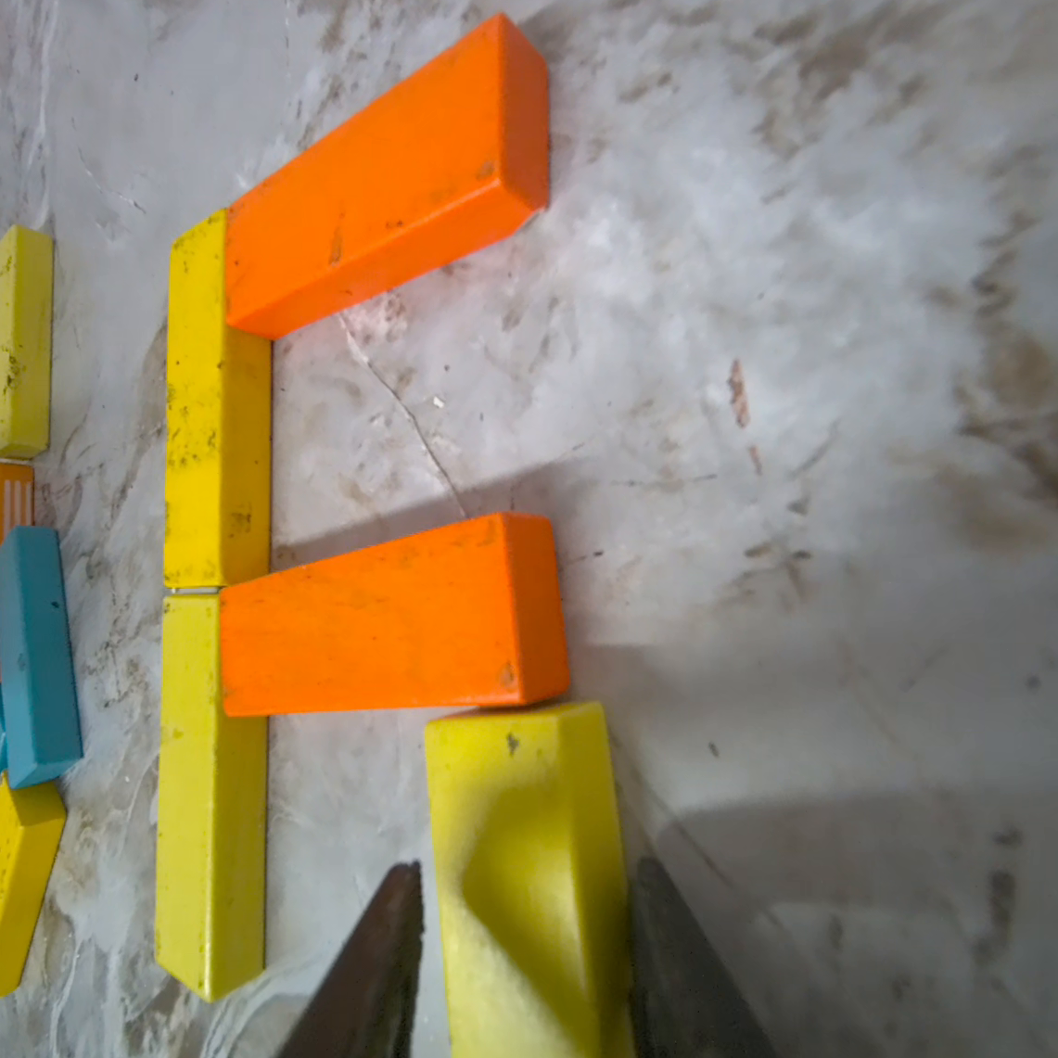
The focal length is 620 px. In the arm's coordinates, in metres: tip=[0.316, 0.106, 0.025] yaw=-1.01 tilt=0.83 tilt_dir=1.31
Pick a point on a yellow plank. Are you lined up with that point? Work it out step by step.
Yellow plank: pixel (527, 809)
Going straight down, the gripper lands at: (531, 898)
Offset right in the picture: about 0.001 m
Offset up in the picture: about 0.013 m
Picture right, in the arm's axes = (cos(yaw), sin(yaw)) = (cos(-1.01), sin(-1.01)) = (0.532, -0.847)
Picture up, in the arm's axes = (-sin(yaw), cos(yaw)) = (0.847, 0.532)
Move = offset right * picture right + offset up * picture up = 0.001 * (0.532, -0.847) + 0.013 * (0.847, 0.532) = (0.012, 0.006) m
Target = tip + move = (0.316, 0.106) + (0.012, 0.006) = (0.328, 0.112) m
Length of the move = sqrt(0.012^2 + 0.006^2) = 0.013 m
Lined up (within 0.02 m)? 0.013 < 0.02, so yes
